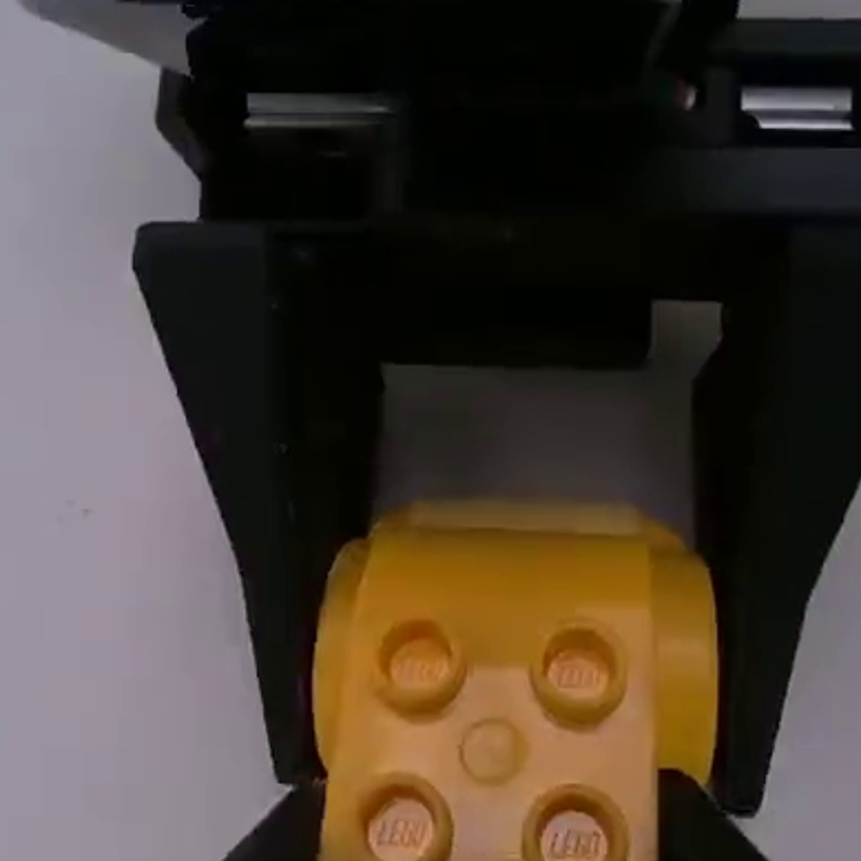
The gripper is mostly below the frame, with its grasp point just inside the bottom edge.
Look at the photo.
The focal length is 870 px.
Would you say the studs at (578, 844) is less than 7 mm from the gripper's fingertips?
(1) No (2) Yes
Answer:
1
